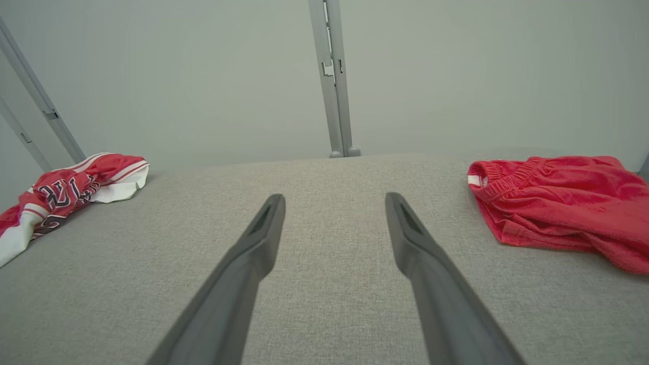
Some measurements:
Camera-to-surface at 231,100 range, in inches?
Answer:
The depth of the surface at 231,100 is 29.5 in.
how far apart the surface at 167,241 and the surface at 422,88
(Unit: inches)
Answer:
The distance from the surface at 167,241 to the surface at 422,88 is 26.5 in.
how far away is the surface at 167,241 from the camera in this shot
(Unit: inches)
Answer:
The camera sees the surface at 167,241 at a depth of 12.5 in.
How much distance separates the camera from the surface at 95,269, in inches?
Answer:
Measured from the camera, the surface at 95,269 is 11.7 in away.
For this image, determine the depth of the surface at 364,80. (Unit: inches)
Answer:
Looking through the camera, the surface at 364,80 is about 27.0 in away.
